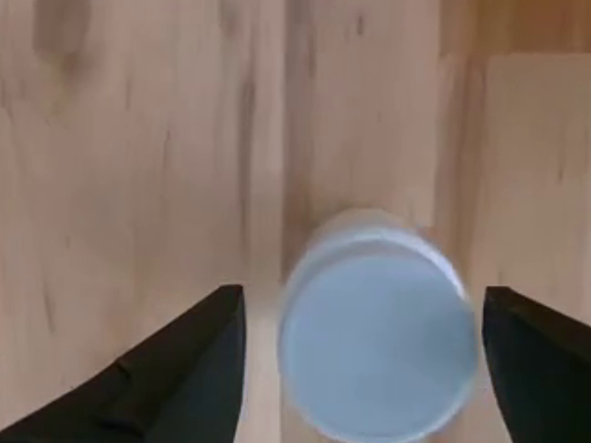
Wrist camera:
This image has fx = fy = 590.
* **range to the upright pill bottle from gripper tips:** 0.7cm
